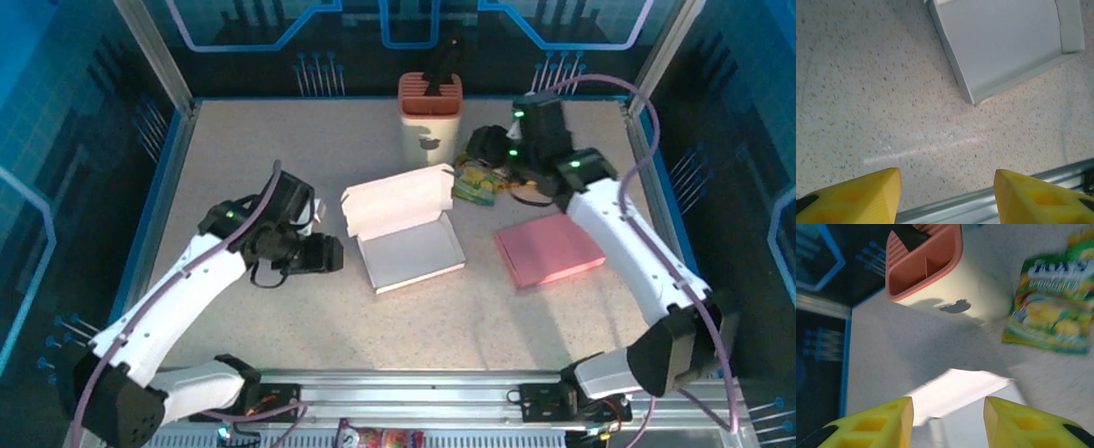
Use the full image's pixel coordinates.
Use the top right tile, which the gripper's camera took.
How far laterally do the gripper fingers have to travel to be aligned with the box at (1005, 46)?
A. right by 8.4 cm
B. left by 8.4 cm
A.

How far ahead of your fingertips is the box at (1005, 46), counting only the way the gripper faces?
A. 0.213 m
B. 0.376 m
A.

